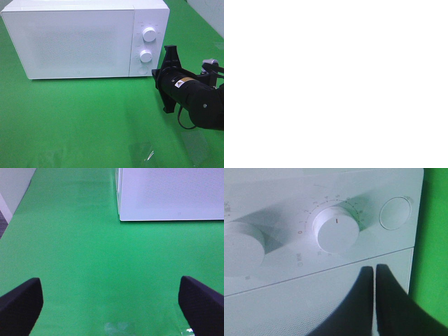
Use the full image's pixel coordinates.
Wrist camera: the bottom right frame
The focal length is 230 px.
(1) Not the length, the width: how wide is the round button located at (394, 213)?
Solution: around 34 mm
(2) Compute the depth of the round button located at (394, 213) in camera coordinates.
Solution: around 214 mm
